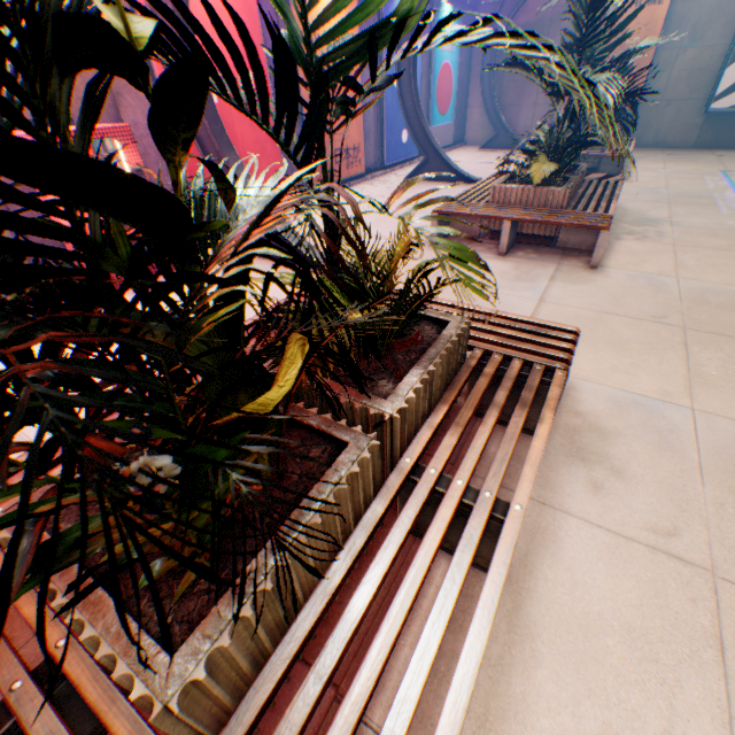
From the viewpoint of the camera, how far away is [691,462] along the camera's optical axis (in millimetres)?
2639

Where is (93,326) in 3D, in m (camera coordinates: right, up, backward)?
(-0.70, 0.10, -0.94)

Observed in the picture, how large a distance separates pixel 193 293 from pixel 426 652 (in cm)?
145

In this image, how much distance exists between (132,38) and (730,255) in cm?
780

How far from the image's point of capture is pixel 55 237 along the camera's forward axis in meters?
0.80

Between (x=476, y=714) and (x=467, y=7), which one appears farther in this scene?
(x=467, y=7)

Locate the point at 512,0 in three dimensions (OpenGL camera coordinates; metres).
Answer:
(5.27, 13.32, -13.34)

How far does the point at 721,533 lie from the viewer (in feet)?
7.29

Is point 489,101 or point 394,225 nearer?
point 394,225

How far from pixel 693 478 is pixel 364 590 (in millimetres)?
2492

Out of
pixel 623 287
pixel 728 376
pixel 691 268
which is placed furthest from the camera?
pixel 691 268

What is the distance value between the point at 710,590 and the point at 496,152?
57.8 ft

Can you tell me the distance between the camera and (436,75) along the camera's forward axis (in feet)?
44.6

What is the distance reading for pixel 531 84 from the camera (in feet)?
50.7

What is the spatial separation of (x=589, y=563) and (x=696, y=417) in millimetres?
1792

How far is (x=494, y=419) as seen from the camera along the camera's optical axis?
7.26 feet

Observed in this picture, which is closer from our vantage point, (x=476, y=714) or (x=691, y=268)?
(x=476, y=714)

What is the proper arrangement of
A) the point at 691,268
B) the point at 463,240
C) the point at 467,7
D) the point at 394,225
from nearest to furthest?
1. the point at 691,268
2. the point at 463,240
3. the point at 394,225
4. the point at 467,7

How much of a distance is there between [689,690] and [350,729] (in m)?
1.62

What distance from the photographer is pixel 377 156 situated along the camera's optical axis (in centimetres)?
1204

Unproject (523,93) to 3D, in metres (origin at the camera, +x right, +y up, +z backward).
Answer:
(6.67, 11.74, -15.76)

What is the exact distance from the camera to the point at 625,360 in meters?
3.64

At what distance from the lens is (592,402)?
318cm
